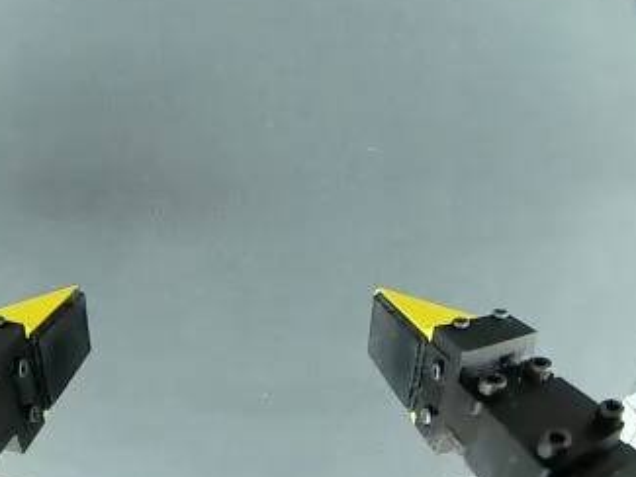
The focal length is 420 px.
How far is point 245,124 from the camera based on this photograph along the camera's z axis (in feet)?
0.989

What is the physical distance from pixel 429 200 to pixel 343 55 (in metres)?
0.140

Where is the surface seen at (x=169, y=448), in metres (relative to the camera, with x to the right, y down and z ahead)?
(-0.130, 0.214, 0.353)

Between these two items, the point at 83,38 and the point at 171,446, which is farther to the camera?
the point at 171,446

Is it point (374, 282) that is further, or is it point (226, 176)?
point (374, 282)

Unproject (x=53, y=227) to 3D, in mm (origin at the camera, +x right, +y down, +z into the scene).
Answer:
(-211, -1, 287)

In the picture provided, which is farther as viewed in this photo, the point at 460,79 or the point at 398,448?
the point at 398,448

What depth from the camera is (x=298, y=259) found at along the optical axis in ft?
1.093

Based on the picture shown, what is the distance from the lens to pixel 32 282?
29.3 cm

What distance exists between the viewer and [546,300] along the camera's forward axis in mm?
405

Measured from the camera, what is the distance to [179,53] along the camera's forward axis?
0.913 feet

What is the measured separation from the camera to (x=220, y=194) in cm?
30.9

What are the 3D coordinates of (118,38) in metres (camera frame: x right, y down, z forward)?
(-0.151, -0.153, 0.265)

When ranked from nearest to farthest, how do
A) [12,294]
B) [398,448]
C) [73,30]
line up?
[73,30] → [12,294] → [398,448]

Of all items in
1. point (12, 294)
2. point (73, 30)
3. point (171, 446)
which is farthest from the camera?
point (171, 446)

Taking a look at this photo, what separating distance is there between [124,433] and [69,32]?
370 millimetres

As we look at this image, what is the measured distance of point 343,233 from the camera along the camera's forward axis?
33.6 centimetres

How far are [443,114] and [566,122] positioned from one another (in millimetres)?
161

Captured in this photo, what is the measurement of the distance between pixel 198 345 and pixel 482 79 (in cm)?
33.8

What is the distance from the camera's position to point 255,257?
326mm

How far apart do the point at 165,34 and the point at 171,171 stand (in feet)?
0.354

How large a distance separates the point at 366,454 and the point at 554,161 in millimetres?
348

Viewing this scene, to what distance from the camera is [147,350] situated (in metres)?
0.326
